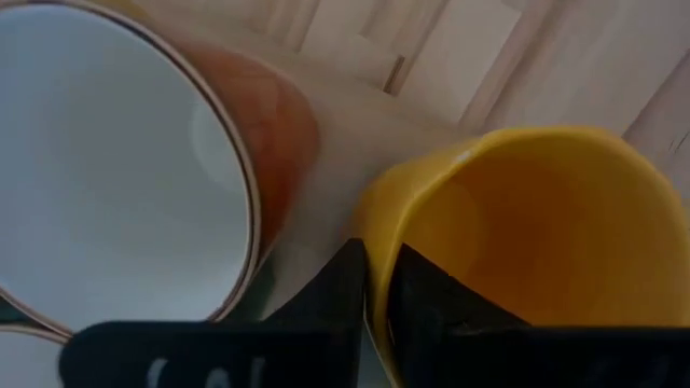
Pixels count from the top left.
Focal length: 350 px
Depth estimate for the point at (22, 28), please.
a: 161 mm
b: 78 mm
c: 335 mm
b
Of the point at (563, 154) and the yellow mug at (539, 248), which has the smaller depth?
a: the yellow mug at (539, 248)
b: the point at (563, 154)
b
Which of the point at (550, 172) and the point at (415, 96) is at the greater distance from the camera?
a: the point at (415, 96)
b: the point at (550, 172)
a
Tell me the depth offset from the point at (624, 336) to the point at (21, 100).
a: 91 mm
b: 24 mm
c: 176 mm
d: 47 mm
d
how far is it the yellow mug at (539, 248) to the point at (563, 154)
a: 18 mm
b: 90 mm
c: 31 mm
d: 53 mm
d
distance from camera to the point at (475, 268)?
a: 175 mm
b: 529 mm
c: 920 mm
d: 304 mm
a
